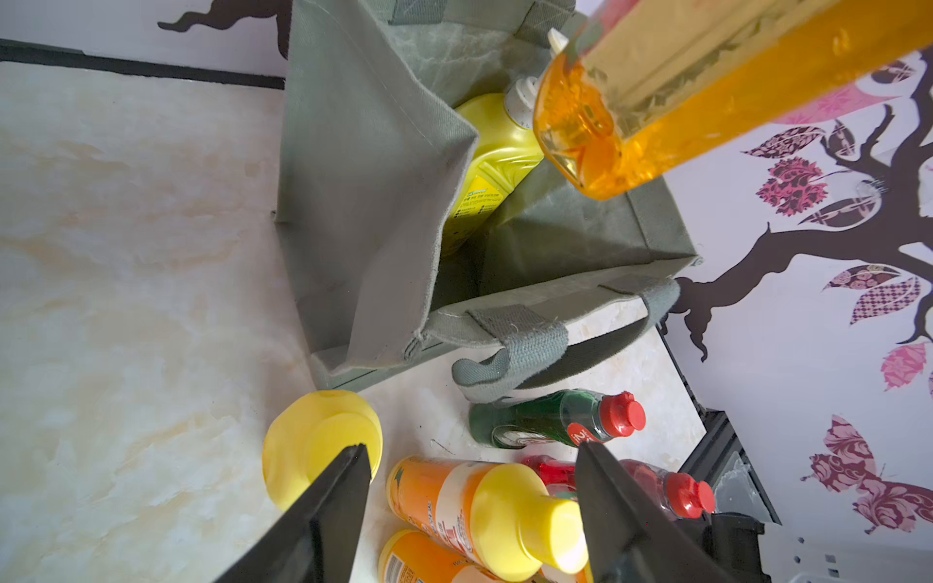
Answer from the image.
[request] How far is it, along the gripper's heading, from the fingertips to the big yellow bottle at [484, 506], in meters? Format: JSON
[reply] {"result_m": 0.051}
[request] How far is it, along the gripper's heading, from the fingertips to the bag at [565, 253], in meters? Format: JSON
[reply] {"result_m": 0.238}
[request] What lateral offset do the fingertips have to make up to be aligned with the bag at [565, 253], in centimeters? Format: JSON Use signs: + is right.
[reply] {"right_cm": 9.5}
